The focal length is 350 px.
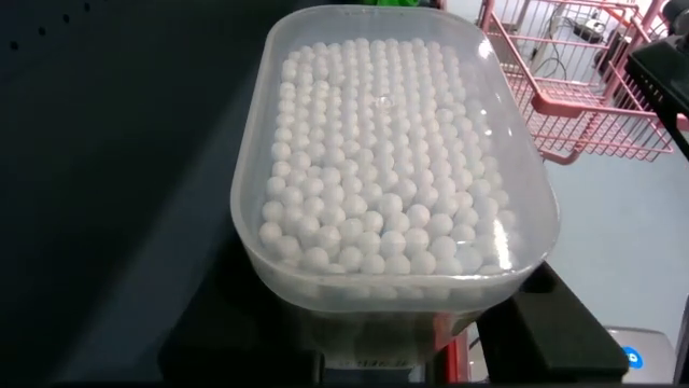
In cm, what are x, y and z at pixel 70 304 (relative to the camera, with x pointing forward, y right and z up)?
(14.3, -11.0, -4.2)

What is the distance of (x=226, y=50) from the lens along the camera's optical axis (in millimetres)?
295

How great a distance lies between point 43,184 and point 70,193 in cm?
1.5

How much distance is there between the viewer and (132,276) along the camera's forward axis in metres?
0.155

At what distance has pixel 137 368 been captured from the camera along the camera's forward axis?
13.1 cm

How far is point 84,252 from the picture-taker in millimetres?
158

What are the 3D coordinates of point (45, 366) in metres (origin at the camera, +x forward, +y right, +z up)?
(0.128, -0.107, -0.060)

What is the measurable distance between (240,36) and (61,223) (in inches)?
8.59

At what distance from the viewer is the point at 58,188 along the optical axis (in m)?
0.177

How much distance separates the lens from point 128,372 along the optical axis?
0.130 metres

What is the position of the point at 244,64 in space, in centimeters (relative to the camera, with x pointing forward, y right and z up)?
(28.3, -7.8, 10.9)

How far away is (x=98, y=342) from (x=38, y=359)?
19 millimetres

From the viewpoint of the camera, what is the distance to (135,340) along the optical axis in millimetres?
137

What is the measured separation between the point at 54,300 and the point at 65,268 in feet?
0.047

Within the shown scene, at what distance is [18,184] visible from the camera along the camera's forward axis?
175mm

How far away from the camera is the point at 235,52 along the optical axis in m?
0.293

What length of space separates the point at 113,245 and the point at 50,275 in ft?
0.082
